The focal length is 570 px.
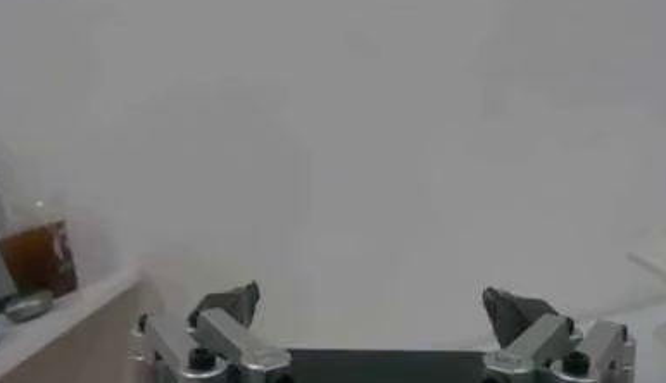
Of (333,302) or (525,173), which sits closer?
(525,173)

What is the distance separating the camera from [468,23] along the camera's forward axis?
654 mm

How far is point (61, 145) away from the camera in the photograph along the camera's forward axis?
76.8 centimetres

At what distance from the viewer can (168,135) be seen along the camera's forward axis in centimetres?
73.9

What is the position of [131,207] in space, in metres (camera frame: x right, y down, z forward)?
(-0.267, 0.021, 0.766)

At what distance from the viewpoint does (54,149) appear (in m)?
0.770

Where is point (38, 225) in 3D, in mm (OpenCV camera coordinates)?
(-359, 40, 706)

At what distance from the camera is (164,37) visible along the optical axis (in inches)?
28.22

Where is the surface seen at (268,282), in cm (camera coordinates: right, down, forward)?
(-8.4, 11.7, 75.2)

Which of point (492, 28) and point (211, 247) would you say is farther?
point (211, 247)

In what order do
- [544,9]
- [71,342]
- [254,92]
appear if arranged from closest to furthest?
1. [544,9]
2. [254,92]
3. [71,342]

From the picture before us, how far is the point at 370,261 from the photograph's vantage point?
2.378ft

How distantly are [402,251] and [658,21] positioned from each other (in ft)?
1.304

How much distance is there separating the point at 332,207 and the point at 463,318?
21.5cm

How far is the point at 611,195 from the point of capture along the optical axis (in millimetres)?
663

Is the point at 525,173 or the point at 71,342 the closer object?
the point at 525,173

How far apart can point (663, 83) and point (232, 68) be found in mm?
511

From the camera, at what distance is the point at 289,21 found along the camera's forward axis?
0.688 m

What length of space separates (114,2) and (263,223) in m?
0.339

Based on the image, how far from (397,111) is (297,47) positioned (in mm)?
145

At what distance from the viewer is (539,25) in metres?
0.642

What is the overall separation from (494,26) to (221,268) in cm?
45.8

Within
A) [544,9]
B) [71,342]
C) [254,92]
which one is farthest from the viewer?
[71,342]
